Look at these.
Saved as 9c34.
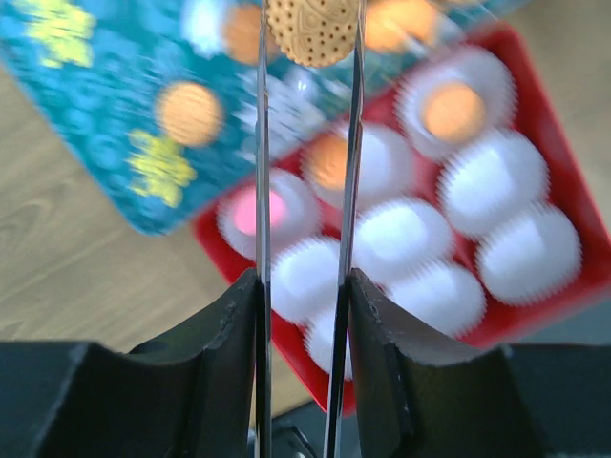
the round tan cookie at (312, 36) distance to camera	0.181 m.
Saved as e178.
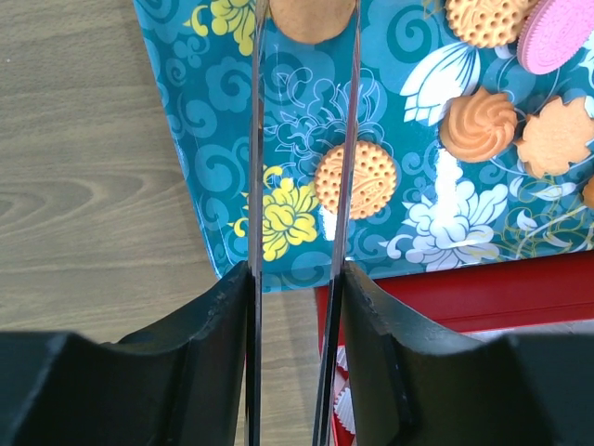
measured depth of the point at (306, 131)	0.212 m.
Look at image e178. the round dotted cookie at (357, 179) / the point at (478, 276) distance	0.099 m.
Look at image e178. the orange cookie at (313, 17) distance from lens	0.180 m.
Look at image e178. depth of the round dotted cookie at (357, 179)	0.212 m.
